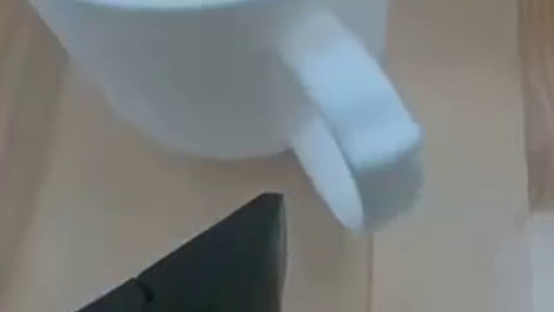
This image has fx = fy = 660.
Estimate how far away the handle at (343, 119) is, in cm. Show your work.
Real size ≈ 4.1 cm
Opposite edges: (289, 33), (402, 212)
Apparent size = √((402 - 289)² + (212 - 33)²) = 212 px
Depth = focal length · real size / apparent size = 660 · 4.1 / 212 = 12.8 cm
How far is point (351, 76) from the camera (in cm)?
12.0
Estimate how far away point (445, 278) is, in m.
0.171
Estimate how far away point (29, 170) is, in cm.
18.1
